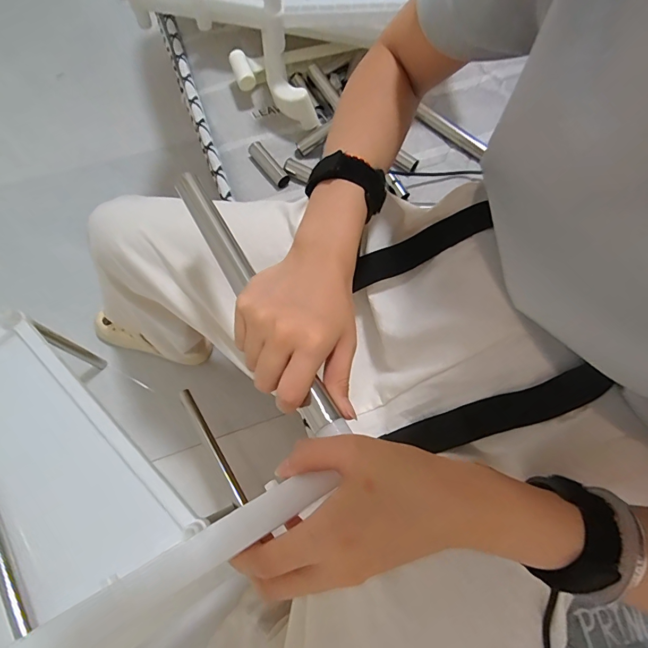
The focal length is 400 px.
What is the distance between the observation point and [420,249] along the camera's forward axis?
367 mm

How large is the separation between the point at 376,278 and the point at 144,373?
0.705 m

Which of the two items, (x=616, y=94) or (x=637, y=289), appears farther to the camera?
(x=637, y=289)

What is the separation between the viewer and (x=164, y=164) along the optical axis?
115.1 cm

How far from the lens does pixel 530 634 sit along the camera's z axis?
1.047 ft

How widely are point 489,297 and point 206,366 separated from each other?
0.734m

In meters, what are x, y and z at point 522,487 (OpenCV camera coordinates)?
(0.112, 0.092, 0.227)

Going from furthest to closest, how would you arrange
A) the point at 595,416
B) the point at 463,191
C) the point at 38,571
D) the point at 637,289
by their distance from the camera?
the point at 38,571
the point at 463,191
the point at 595,416
the point at 637,289

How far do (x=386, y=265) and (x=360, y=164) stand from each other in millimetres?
99

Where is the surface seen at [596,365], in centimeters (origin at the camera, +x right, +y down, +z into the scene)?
(16.4, 2.5, 24.2)

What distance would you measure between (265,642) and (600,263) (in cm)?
52.3

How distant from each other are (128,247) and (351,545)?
0.383 meters

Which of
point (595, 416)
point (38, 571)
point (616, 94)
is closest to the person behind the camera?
point (616, 94)

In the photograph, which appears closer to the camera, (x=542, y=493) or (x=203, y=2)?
(x=542, y=493)

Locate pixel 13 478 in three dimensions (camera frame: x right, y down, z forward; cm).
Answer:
(-43.0, 21.4, 55.6)

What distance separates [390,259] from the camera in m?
0.376

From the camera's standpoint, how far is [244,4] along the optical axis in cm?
57.8

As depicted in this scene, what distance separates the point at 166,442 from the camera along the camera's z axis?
0.809 metres

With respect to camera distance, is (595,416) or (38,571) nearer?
(595,416)

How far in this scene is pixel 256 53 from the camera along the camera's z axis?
65.8cm

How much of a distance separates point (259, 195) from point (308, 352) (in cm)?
38.7

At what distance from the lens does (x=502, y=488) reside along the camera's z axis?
223 mm

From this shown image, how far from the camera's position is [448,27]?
26.4 centimetres
